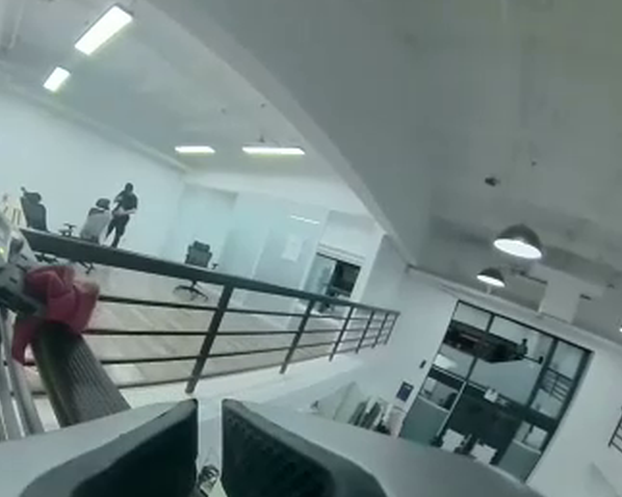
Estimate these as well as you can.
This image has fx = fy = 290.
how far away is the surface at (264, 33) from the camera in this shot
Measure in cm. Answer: 141.2 cm.
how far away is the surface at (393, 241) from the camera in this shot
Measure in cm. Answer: 539.1 cm.
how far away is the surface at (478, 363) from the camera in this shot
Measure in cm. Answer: 692.2 cm.
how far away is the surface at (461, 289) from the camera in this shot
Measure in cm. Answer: 697.8 cm.
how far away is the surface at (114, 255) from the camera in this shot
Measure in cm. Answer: 107.6 cm.
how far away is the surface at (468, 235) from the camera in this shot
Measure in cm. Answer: 702.9 cm.
